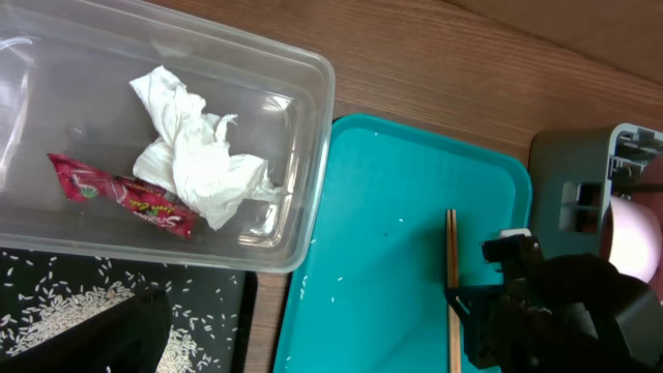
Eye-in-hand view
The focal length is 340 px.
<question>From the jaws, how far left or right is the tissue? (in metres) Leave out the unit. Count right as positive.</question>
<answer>-0.130</answer>
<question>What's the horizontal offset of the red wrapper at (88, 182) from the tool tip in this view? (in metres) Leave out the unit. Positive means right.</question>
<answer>-0.221</answer>
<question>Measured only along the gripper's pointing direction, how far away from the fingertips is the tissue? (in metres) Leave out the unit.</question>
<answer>0.209</answer>
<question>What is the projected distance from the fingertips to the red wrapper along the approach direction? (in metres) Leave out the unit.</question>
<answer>0.200</answer>
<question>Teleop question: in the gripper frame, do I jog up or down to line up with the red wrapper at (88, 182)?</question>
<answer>down</answer>
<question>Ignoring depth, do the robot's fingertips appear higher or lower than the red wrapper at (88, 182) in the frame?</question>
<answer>lower</answer>
